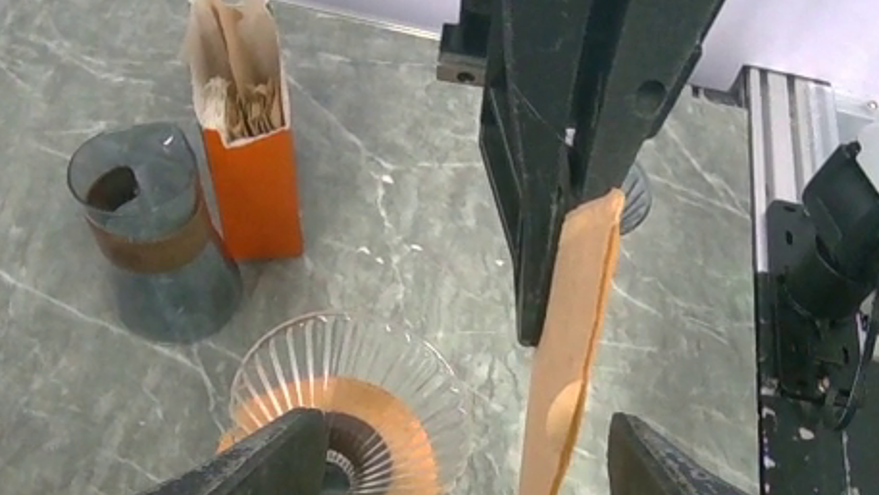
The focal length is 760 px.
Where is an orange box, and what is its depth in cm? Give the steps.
Position in the image: (233, 54)
Endpoints: (224, 3), (268, 258)
Apparent span = √((268 − 224)² + (258 − 3)²) = 259 px
Real span ≈ 17.6 cm
Depth = focal length × real span ÷ apparent span = 760 × 17.6 ÷ 259 = 51.6 cm
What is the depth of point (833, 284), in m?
0.564
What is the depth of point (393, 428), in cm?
34.7
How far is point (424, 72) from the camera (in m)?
0.713
